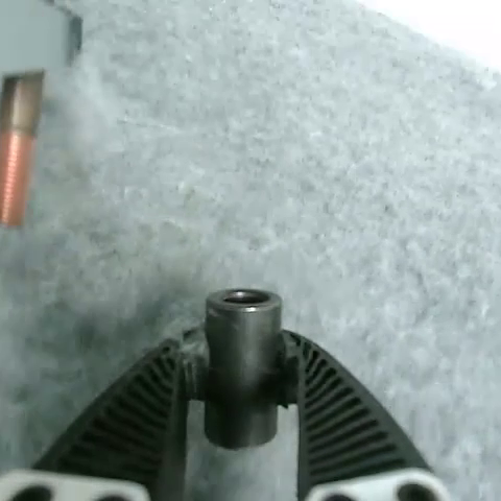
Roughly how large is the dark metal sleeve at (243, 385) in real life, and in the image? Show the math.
Actual size ≈ 3.9 cm
Opposite edges: (243, 289), (243, 447)
Size in pixels = 447 - 289 = 158 px
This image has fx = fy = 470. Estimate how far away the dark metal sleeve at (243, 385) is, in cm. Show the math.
Distance = focal length · actual size / size in pixels = 470 · 3.9 / 158 = 11.6 cm
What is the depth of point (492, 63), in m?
0.360
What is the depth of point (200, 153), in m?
0.226
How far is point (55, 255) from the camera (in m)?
0.174
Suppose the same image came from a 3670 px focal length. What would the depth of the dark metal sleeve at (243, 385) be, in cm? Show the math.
Distance = focal length · actual size / size in pixels = 3670 · 3.9 / 158 = 90.6 cm
